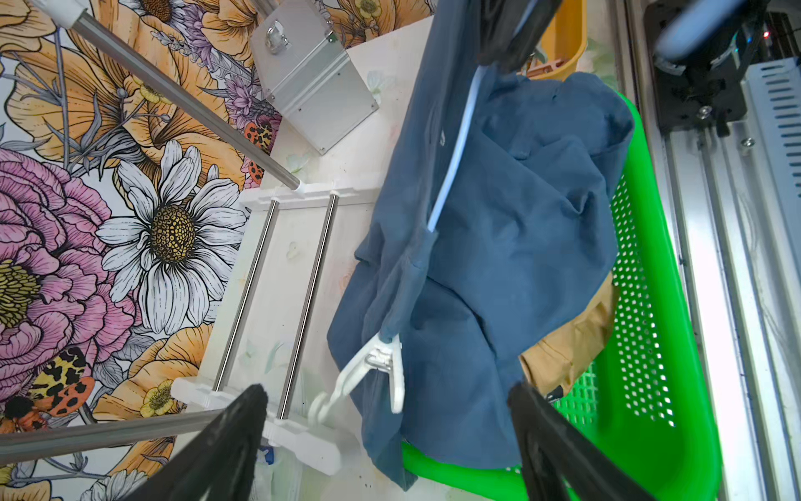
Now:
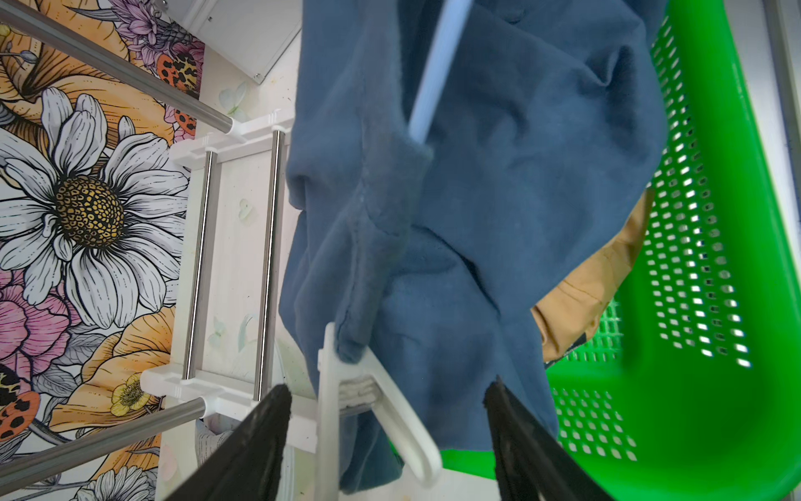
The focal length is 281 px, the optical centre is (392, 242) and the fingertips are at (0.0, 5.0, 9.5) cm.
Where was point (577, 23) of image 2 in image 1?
[562, 170]
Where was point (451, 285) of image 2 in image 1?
[464, 330]
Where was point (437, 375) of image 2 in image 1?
[447, 397]
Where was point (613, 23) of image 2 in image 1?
[585, 175]
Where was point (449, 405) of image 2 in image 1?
[454, 421]
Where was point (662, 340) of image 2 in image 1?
[627, 409]
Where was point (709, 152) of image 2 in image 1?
[648, 273]
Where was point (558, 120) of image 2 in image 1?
[546, 230]
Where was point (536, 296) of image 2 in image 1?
[523, 347]
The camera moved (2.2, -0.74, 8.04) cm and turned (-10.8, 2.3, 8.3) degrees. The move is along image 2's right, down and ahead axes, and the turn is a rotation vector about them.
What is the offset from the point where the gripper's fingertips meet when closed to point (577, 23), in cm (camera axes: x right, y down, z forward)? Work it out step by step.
In image 1: (562, 170)
Lens distortion: small, but non-square pixels can throw off triangulation
Depth ≈ 18.5 cm
Right of the camera ≈ 12.2 cm
Down from the camera ≈ -13.5 cm
From the fingertips = (right, down, depth) − fingertips = (12.2, -13.5, 18.5) − (0.0, 5.0, 9.5) = (12.2, -18.5, 9.0) cm
Between the fingers? no
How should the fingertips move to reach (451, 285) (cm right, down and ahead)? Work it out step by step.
In image 1: (464, 330)
Lens distortion: small, but non-square pixels can throw off triangulation
Depth ≈ 15.7 cm
Right of the camera ≈ 3.3 cm
Down from the camera ≈ 2.2 cm
From the fingertips = (right, down, depth) − fingertips = (3.3, 2.2, 15.7) − (0.0, 5.0, 9.5) = (3.3, -2.8, 6.2) cm
Between the fingers? no
